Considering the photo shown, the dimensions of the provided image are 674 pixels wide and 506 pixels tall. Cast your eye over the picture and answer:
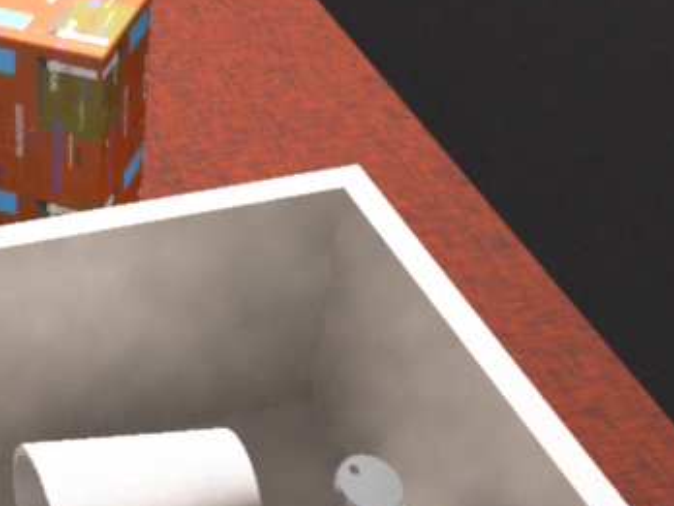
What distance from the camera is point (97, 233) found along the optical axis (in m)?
0.572

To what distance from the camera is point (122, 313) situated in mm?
603

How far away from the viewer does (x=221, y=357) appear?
2.108 feet

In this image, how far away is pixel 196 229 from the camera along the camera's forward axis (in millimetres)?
593

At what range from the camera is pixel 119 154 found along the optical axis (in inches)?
25.18

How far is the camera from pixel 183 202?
59.2cm

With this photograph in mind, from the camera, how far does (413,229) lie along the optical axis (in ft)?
2.628
